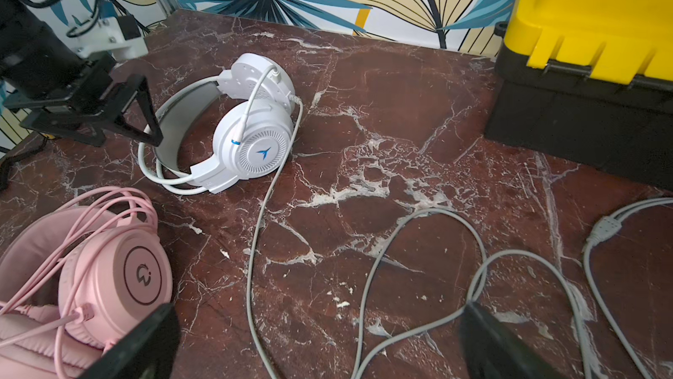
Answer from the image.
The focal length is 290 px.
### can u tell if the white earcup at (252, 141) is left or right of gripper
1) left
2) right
1

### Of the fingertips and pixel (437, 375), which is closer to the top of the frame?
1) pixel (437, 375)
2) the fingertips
2

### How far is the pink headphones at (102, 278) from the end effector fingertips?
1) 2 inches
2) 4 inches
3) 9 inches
3

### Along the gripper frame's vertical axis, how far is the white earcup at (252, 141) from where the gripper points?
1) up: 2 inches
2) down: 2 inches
2

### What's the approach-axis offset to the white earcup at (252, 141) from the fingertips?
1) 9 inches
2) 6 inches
1

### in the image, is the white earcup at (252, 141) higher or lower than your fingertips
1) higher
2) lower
1

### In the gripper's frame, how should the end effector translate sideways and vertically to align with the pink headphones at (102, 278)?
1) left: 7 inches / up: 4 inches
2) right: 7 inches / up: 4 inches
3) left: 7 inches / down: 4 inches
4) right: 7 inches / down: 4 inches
3

